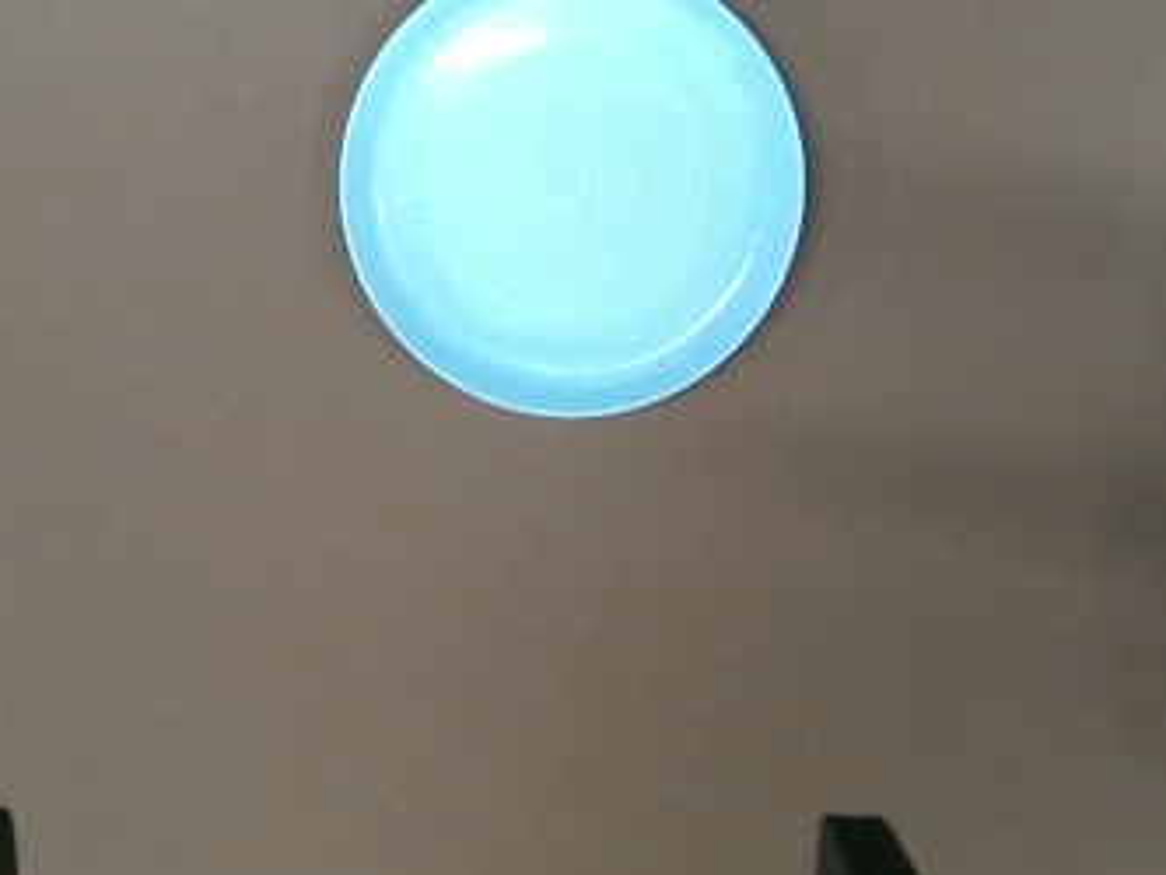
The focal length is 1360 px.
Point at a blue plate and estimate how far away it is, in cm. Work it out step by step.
Location: (575, 176)
Endpoints: (366, 81), (783, 289)
Span in pixels = sqrt((783 - 366)^2 + (289 - 81)^2) = 466 px
Real span ≈ 18.8 cm
Depth = focal length * real span / span in pixels = 1360 * 18.8 / 466 = 54.9 cm
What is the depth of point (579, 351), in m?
0.57
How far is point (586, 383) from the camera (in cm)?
56.9
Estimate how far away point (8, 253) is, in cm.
59.9
